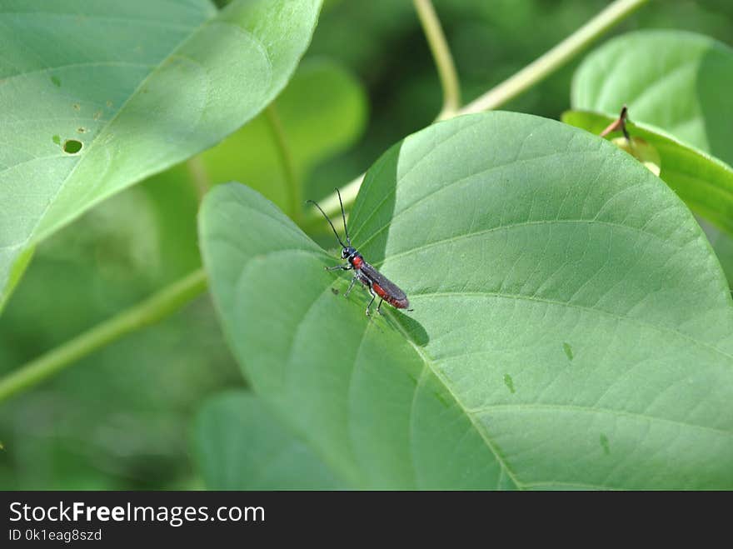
Let me know whether the spot at [729, 460] is farther from the camera than 20 cm. (Y/N)
N.
Guess how far the green leaf at [253, 449] is from the lens.
About 20.1 cm.
From the camera's point of view, is the plant stem at [285, 162] or the insect at [366, 269] farther away?
The plant stem.
Tell me how far into the scene the spot at [532, 394] sits, measured from the camera.
About 13.0 cm.
Depth reading at the spot at [510, 285]?
About 13.7 cm.
Can you estimate how far the green leaf at [253, 449] is from the plant stem at [285, 162]?
About 5.2 cm.
Tell me the distance from the viewpoint to the spot at [409, 459].
About 12.1 cm.
